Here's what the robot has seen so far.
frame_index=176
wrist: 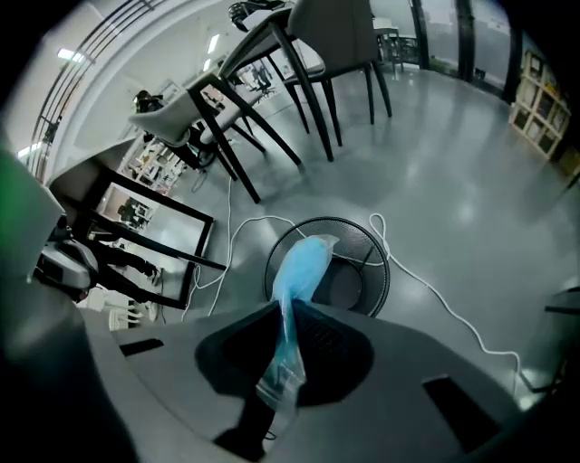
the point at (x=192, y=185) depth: 1.59 m
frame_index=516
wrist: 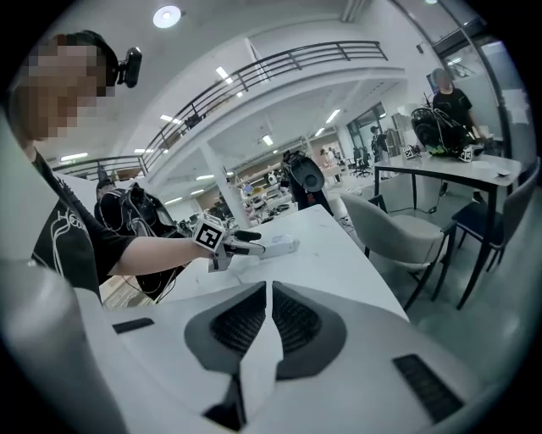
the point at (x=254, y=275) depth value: 0.32 m
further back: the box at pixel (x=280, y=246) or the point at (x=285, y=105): the point at (x=285, y=105)
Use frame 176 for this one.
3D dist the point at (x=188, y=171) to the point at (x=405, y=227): 3.14 m
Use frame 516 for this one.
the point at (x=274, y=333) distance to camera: 0.16 m
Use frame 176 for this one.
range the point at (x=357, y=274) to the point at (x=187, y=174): 2.94 m
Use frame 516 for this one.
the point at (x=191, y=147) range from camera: 2.49 m
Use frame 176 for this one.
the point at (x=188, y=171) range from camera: 2.13 m
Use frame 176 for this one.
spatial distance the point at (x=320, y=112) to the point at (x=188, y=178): 2.35 m
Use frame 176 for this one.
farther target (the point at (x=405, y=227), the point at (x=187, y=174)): the point at (x=187, y=174)
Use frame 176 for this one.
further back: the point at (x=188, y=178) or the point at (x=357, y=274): the point at (x=188, y=178)
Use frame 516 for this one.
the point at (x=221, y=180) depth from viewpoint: 2.70 m
